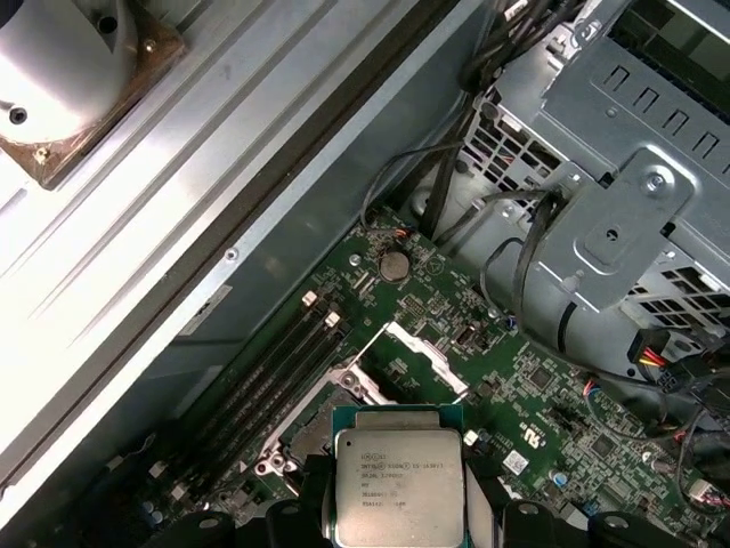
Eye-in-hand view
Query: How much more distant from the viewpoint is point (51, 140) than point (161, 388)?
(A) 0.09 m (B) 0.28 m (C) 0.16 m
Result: (A) 0.09 m
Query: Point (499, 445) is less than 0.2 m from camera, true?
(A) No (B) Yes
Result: (A) No
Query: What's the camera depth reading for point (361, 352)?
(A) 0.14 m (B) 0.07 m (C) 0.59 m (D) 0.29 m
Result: (D) 0.29 m
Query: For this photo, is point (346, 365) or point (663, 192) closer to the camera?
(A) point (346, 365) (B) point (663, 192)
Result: (B) point (663, 192)
